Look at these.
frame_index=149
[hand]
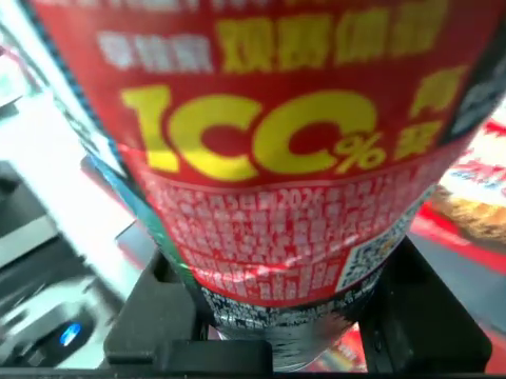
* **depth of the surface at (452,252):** 30.8 cm
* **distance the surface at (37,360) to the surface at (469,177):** 45.9 cm
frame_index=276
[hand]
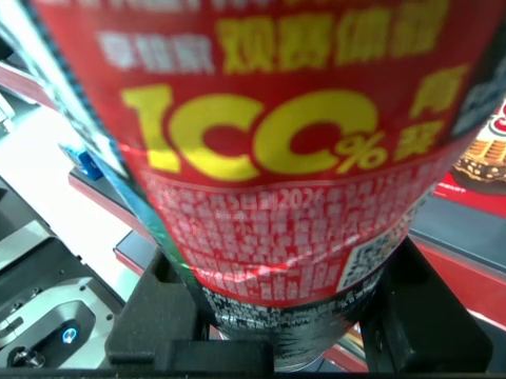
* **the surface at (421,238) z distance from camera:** 28.3 cm
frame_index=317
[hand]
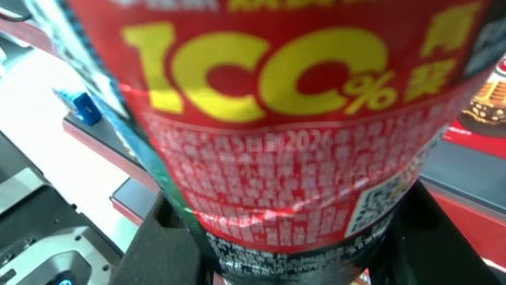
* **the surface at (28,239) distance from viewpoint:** 43.4 cm
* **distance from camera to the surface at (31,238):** 43.6 cm
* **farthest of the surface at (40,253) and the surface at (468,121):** the surface at (40,253)
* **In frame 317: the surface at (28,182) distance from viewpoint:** 49.0 cm
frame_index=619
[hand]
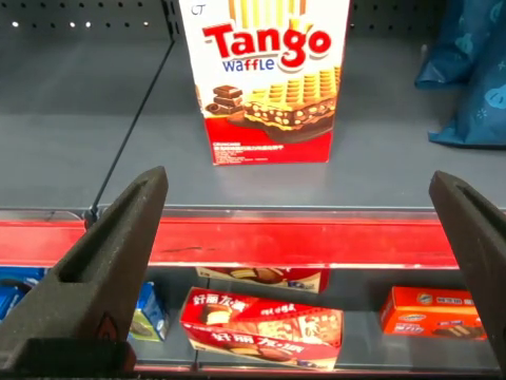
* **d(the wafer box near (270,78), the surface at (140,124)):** 15.5 cm
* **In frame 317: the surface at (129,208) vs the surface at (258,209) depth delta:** 158.1 cm
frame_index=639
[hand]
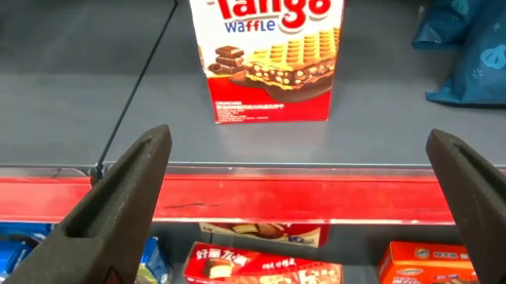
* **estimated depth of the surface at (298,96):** 25.7 cm
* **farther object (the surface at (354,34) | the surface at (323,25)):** the surface at (354,34)
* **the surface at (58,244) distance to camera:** 7.3 cm
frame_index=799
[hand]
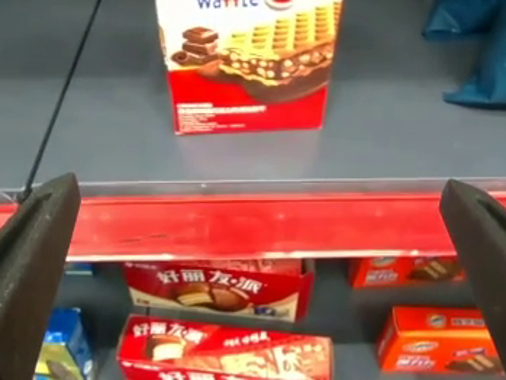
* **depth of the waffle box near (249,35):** 25.8 cm
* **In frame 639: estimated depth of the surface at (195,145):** 26.7 cm
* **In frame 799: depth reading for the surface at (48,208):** 10.1 cm
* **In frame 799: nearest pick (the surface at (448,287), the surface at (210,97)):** the surface at (210,97)
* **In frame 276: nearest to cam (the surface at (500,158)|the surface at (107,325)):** the surface at (500,158)
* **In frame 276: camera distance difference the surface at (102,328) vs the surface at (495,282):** 12.6 cm
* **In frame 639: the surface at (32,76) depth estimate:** 34.3 cm
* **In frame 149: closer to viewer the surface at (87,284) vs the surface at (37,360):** the surface at (37,360)
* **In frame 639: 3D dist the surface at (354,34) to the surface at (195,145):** 22.3 cm
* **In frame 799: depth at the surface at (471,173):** 28.5 cm
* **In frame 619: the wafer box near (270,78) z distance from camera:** 22.2 cm
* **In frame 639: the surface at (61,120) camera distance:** 29.9 cm
